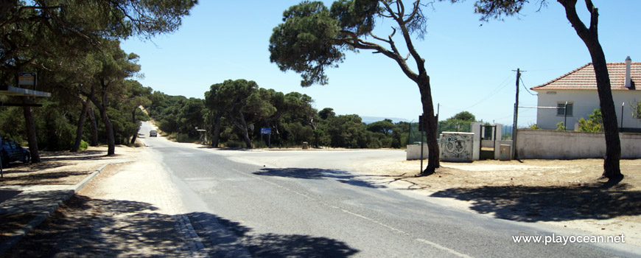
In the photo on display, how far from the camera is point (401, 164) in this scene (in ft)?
74.0

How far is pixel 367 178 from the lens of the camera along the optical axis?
16.7 meters

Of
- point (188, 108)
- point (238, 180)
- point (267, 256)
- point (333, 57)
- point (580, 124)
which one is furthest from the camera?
point (188, 108)

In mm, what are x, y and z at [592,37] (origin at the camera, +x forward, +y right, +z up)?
(11656, 7707, 2576)

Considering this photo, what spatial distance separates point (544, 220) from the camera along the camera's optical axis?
323 inches

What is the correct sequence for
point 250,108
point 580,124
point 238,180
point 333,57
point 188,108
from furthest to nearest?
point 188,108 → point 250,108 → point 580,124 → point 333,57 → point 238,180

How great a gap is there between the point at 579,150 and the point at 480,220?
58.2 ft

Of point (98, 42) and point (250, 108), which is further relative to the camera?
point (250, 108)

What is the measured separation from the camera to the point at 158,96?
4769 centimetres

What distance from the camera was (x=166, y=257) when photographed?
218 inches

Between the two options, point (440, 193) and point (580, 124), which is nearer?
point (440, 193)

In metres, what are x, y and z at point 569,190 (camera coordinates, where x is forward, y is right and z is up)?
(10.95, 6.61, -1.64)

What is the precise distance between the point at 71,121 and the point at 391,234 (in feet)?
144

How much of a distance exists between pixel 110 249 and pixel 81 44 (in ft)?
30.4

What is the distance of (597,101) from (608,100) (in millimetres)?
23367

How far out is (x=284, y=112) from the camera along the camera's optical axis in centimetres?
5122

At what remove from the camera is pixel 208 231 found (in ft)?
23.3

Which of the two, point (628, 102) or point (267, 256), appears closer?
point (267, 256)

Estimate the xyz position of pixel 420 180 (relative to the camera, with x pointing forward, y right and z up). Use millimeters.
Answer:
(15367, 3726, -1939)

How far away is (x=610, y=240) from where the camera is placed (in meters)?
6.54

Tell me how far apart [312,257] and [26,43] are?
13024mm

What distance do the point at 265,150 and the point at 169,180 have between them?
86.4 ft

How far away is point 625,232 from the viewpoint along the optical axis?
6.96 metres
